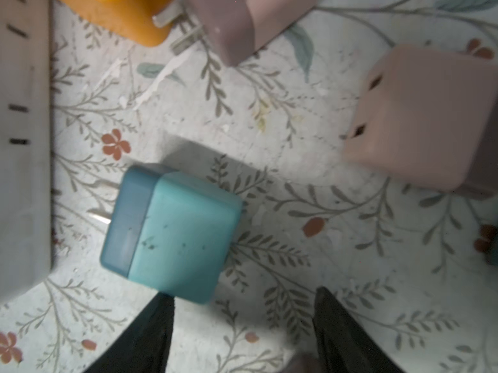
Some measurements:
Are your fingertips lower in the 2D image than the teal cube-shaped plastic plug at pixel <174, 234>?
yes
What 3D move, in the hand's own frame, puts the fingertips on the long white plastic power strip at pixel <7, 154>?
left by 3.9 inches / up by 2.2 inches / forward by 0.8 inches
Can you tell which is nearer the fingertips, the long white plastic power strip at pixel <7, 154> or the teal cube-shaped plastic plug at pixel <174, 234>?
teal cube-shaped plastic plug
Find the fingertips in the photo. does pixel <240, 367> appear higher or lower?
lower
